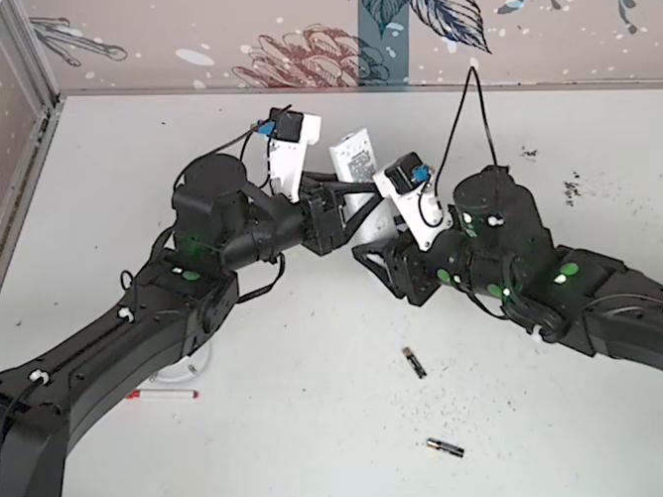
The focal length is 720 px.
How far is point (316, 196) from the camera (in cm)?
71.4
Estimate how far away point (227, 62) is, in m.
1.266
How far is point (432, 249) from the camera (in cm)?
72.4
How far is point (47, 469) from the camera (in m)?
0.443
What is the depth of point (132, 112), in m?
1.245
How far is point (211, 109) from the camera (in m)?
1.246
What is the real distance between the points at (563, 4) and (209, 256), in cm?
77.3
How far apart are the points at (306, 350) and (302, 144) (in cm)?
33.7
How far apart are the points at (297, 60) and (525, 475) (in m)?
0.742
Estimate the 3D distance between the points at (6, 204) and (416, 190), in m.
0.790
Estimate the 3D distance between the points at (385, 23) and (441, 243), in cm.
57.3
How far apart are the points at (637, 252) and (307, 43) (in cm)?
62.3
